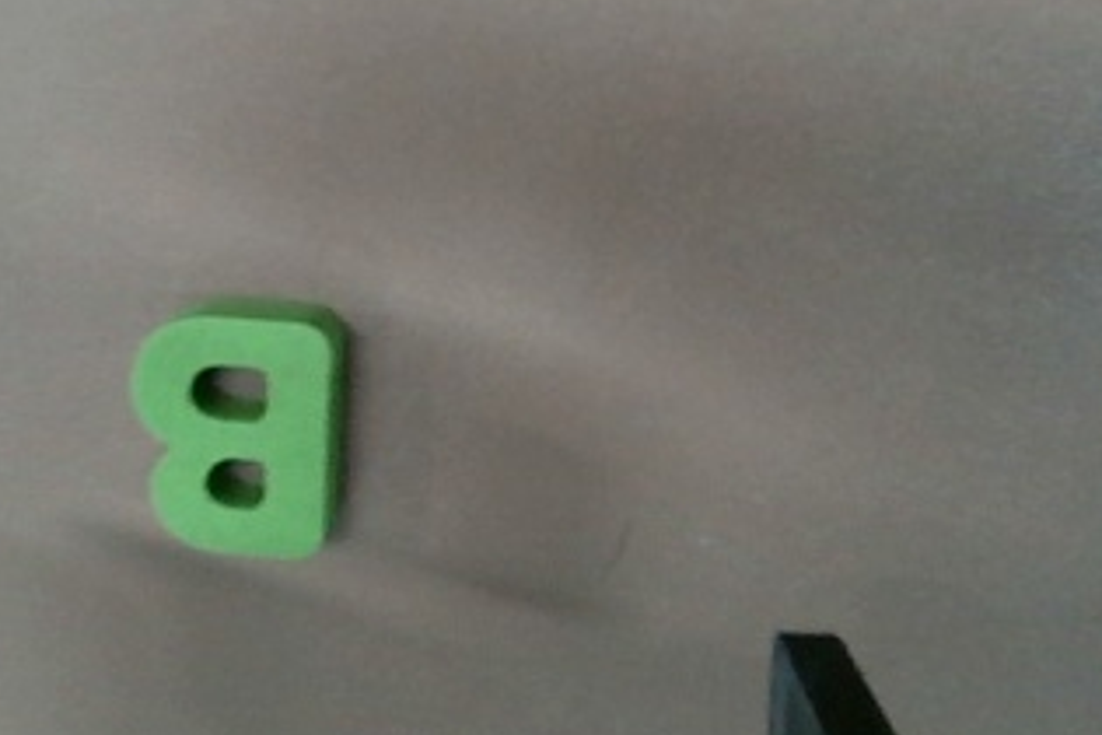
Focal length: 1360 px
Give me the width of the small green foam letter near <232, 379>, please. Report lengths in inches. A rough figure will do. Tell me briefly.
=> The small green foam letter near <232, 379>: about 1 inch.
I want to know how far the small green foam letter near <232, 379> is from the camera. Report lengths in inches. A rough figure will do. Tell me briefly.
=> Close to 7 inches.
